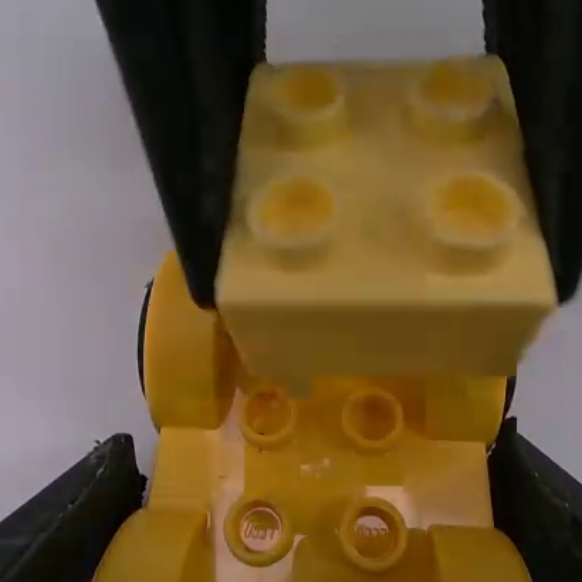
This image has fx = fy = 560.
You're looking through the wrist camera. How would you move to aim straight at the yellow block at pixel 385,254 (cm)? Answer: 0.8 right, then 4.9 up
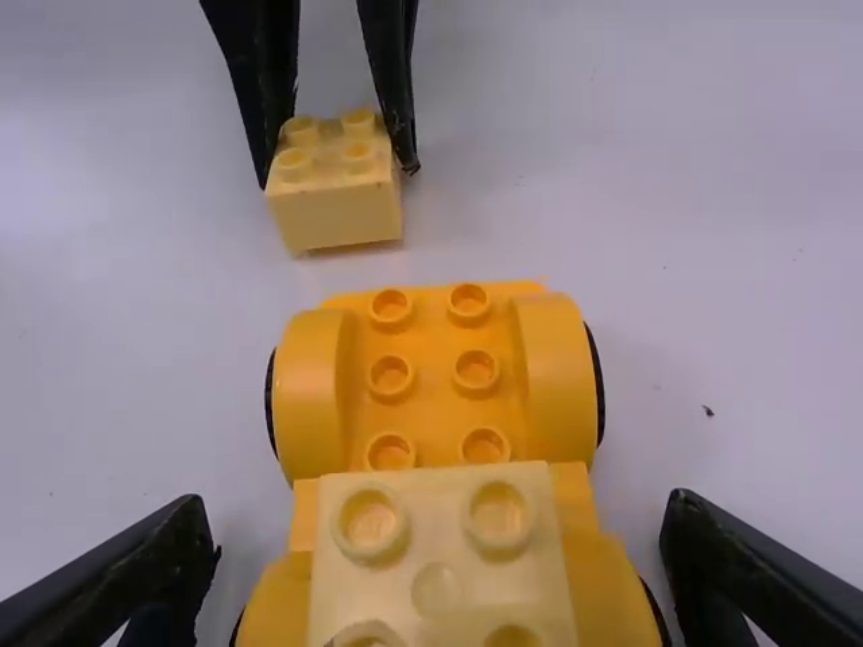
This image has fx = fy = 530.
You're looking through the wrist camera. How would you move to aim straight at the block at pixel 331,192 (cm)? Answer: 2.7 left, then 4.6 up
